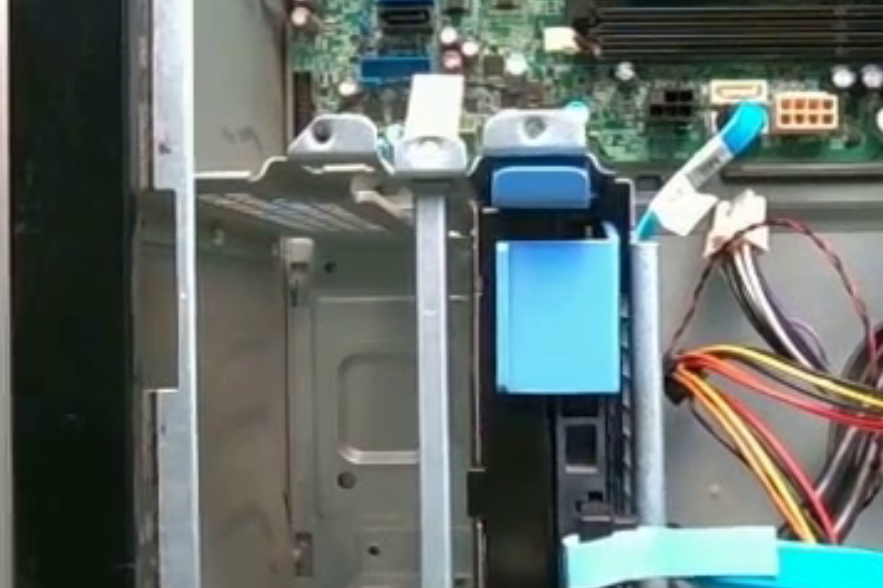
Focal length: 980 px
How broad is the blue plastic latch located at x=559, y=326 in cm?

2.1

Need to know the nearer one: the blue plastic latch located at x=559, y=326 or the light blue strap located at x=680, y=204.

blue plastic latch

